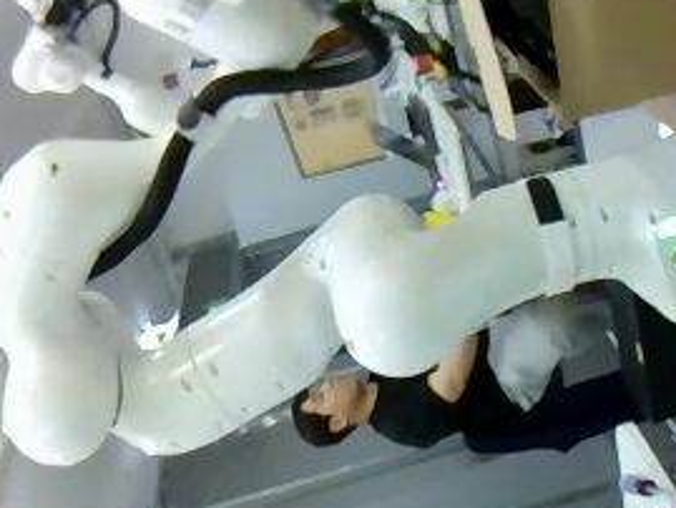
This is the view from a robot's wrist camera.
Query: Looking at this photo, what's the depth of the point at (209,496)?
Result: about 421.1 cm
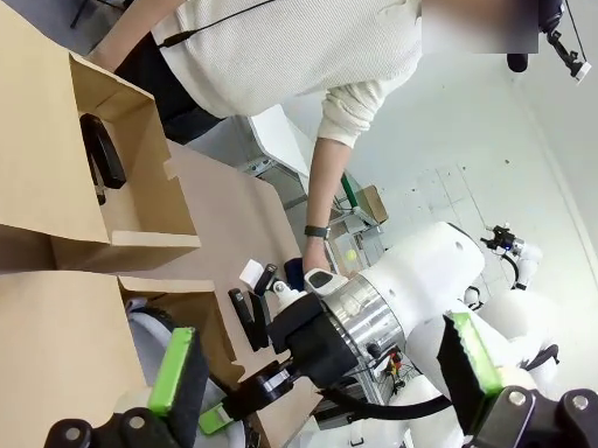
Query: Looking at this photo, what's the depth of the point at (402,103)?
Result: about 370.5 cm
